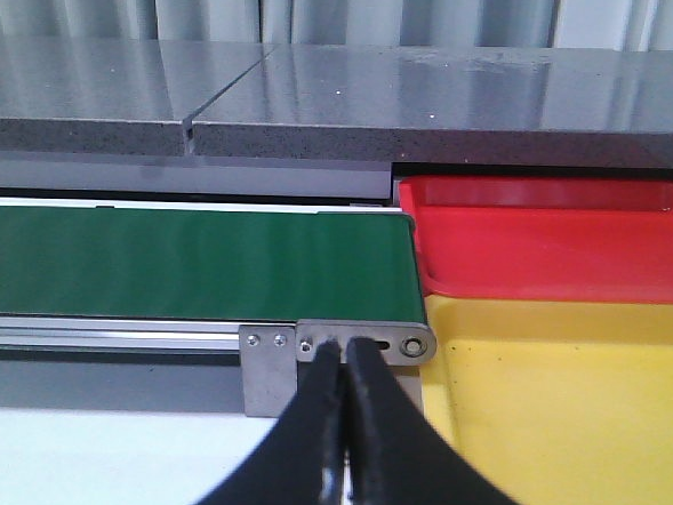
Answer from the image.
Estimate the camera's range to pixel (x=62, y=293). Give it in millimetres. about 354 mm
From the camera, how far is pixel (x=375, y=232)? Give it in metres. about 0.430 m
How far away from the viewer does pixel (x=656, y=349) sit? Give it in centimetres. about 41.0 cm
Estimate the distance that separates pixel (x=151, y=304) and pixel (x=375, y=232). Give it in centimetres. about 17.2 cm
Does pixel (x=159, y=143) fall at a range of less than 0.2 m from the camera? no
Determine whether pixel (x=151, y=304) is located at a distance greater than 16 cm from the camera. yes
